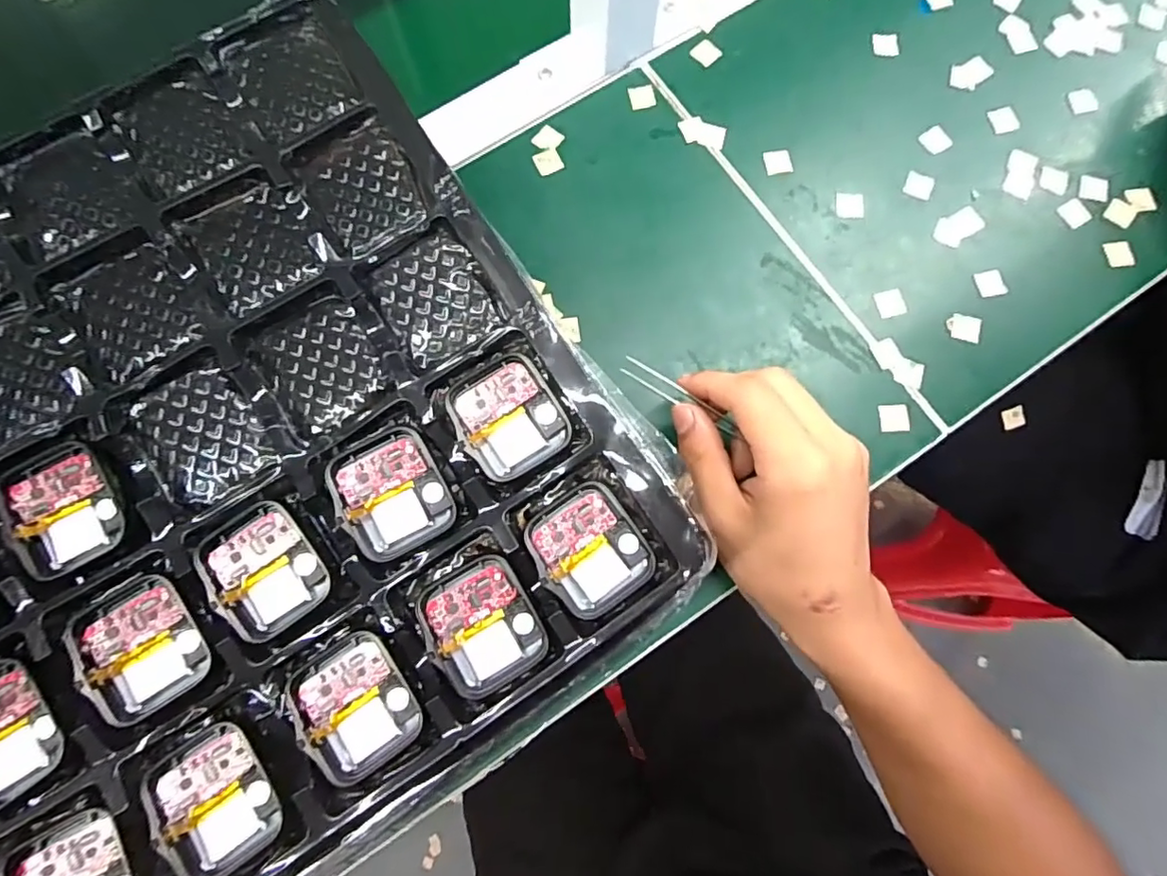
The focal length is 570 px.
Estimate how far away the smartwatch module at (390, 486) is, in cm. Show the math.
Opposite edges: (365, 448), (417, 547)
Actual size ≈ 4.1 cm
Size in the image = √((417 - 365)² + (547 - 448)²) = 112 px
Distance = focal length × actual size / size in the image = 570 × 4.1 / 112 = 20.9 cm
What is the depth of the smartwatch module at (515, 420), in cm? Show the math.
Opposite edges: (482, 375), (534, 467)
Actual size ≈ 4.0 cm
Size in the image = √((534 - 482)² + (467 - 375)²) = 106 px
Distance = focal length × actual size / size in the image = 570 × 4.0 / 106 = 21.5 cm
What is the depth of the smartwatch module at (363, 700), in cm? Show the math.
Opposite edges: (319, 657), (386, 763)
Actual size ≈ 4.3 cm
Size in the image = √((386 - 319)² + (763 - 657)²) = 125 px
Distance = focal length × actual size / size in the image = 570 × 4.3 / 125 = 19.6 cm
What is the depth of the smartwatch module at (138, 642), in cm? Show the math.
Opposite edges: (74, 684), (190, 612)
Actual size ≈ 4.6 cm
Size in the image = √((190 - 74)² + (684 - 612)²) = 137 px
Distance = focal length × actual size / size in the image = 570 × 4.6 / 137 = 19.1 cm
